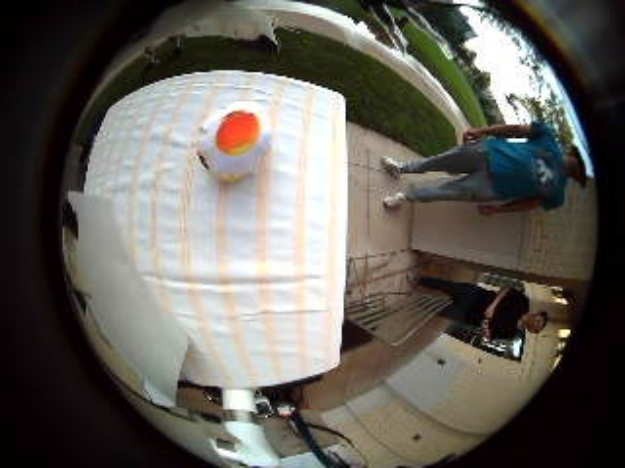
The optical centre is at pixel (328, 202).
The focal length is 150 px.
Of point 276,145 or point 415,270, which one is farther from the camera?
point 415,270

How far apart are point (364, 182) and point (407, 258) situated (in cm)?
106.8

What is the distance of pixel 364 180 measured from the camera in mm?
1279

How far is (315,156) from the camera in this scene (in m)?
0.27

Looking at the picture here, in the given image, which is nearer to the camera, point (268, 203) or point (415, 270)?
point (268, 203)

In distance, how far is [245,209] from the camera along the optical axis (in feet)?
0.71

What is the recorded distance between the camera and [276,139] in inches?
9.18

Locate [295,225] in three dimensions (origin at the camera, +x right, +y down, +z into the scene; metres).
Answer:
(-0.051, 0.016, 0.251)

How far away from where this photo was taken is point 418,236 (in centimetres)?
150.0

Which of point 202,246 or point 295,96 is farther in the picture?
point 295,96

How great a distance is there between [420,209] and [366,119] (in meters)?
1.14

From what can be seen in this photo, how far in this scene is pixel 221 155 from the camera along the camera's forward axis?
5.85 inches

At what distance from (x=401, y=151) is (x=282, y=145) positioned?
5.676 ft

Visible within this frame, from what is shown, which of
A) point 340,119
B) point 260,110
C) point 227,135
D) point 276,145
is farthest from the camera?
point 340,119

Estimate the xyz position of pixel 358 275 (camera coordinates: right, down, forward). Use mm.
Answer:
(302, 543, 1258)

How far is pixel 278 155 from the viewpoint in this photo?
236 mm

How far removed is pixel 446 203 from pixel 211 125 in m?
1.73

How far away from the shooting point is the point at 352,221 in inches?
48.29

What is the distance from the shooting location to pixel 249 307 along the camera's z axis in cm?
21.3

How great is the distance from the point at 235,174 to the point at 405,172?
144.8 centimetres

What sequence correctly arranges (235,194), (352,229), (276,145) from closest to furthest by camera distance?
1. (235,194)
2. (276,145)
3. (352,229)

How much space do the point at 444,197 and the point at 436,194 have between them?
0.07m

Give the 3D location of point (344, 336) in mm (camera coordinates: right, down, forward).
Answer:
(106, 648, 644)
